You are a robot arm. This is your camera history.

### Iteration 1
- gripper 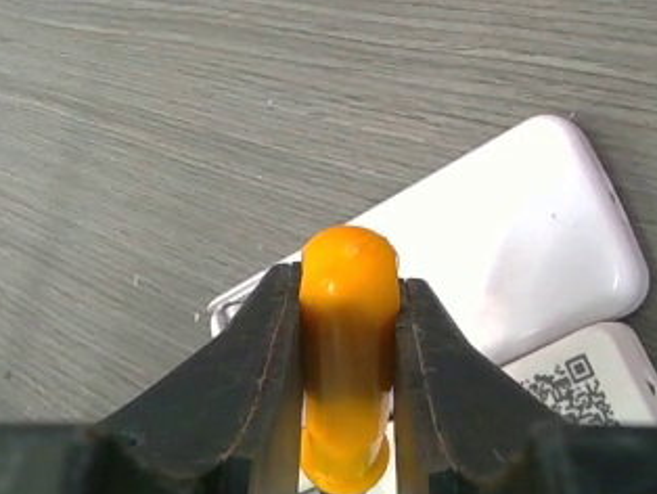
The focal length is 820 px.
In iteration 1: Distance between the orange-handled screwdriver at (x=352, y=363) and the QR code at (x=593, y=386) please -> 80 mm

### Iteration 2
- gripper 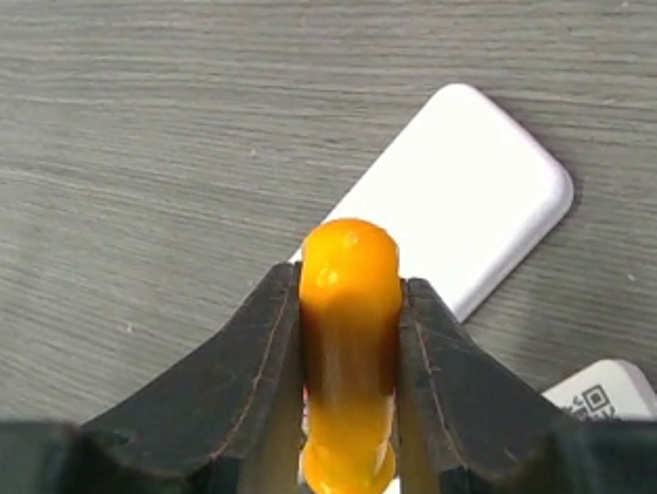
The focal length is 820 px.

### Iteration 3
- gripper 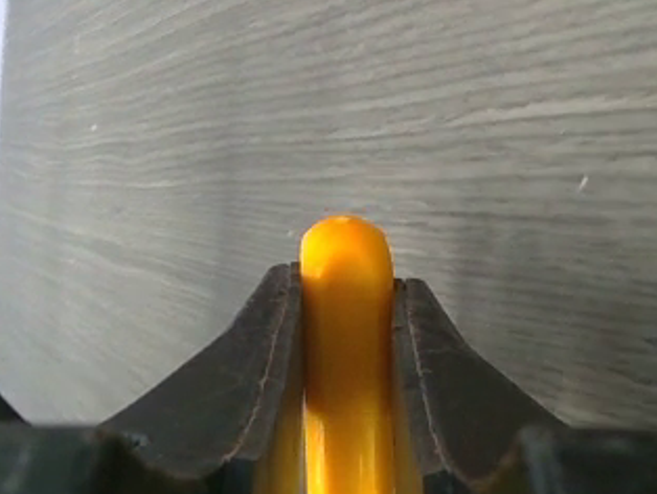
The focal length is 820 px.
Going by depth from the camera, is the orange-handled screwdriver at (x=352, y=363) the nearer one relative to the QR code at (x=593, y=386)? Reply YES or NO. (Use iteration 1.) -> YES
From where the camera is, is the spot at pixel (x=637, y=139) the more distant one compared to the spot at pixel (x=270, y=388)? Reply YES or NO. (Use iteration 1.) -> YES
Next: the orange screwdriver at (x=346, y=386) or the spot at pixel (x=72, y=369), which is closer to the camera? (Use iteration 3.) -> the orange screwdriver at (x=346, y=386)
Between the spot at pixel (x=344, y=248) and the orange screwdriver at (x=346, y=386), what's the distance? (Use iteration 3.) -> 23 mm
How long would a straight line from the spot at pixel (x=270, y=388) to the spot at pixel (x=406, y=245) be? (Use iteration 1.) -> 131 mm
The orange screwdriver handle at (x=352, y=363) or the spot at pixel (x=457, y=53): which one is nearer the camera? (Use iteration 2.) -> the orange screwdriver handle at (x=352, y=363)
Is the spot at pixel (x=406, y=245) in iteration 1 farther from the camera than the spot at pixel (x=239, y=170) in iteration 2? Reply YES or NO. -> NO
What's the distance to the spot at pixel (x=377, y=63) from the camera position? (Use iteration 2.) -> 281 mm
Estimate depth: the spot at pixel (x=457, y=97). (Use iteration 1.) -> 235 mm
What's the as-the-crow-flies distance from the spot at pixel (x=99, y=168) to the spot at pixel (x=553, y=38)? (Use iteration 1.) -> 187 mm
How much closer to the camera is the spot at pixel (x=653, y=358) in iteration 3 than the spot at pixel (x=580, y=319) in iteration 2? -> 104 mm
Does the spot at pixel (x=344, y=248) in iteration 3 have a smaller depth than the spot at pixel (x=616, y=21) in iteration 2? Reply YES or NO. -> YES
